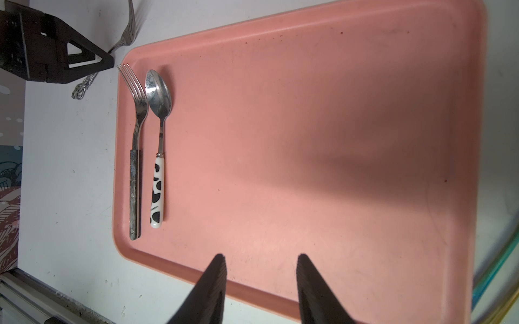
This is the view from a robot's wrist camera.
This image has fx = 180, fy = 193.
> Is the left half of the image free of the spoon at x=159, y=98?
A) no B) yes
A
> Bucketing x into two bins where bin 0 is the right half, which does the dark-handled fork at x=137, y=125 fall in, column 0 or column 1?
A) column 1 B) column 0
A
